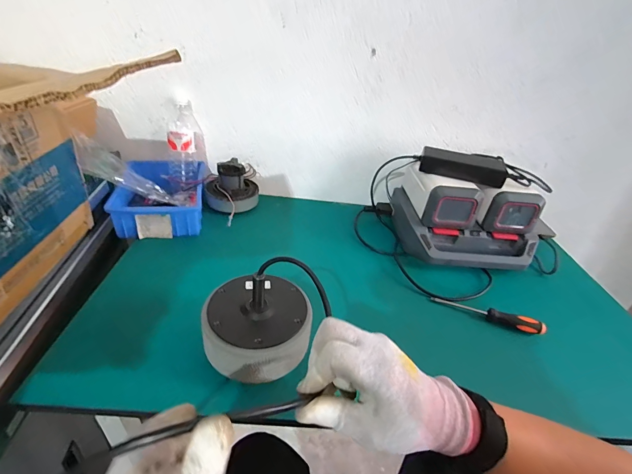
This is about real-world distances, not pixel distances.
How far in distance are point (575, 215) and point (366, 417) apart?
4.083 feet

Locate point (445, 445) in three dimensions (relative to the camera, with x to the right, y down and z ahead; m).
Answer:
(0.101, 0.163, 0.264)

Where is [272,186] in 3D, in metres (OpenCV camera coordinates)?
(-0.116, -0.137, 0.910)

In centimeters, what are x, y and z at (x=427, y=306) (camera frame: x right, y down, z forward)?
(21.0, 13.1, 63.2)

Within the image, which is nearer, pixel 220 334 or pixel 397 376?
pixel 397 376

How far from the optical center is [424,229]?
71.7 cm

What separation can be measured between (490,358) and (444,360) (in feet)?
0.257

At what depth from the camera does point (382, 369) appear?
251 mm

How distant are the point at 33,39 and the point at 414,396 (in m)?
0.987

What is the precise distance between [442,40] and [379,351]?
747mm

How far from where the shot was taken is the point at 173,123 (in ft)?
2.623

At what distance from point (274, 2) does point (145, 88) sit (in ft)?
1.134

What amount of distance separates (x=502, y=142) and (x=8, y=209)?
984 millimetres

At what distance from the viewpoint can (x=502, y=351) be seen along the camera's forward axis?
592 mm

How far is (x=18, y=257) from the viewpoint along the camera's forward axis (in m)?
0.354

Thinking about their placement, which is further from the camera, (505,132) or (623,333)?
(505,132)

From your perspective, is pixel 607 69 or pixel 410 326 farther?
pixel 607 69

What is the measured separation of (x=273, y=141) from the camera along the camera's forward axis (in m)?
0.856

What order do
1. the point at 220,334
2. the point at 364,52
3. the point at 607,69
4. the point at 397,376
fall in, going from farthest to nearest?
the point at 607,69 → the point at 364,52 → the point at 220,334 → the point at 397,376

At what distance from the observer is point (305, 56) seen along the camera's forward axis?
0.744 meters

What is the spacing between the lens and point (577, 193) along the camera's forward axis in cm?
111.4

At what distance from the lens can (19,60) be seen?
0.734 m

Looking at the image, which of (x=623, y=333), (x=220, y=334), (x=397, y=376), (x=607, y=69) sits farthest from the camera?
(x=607, y=69)
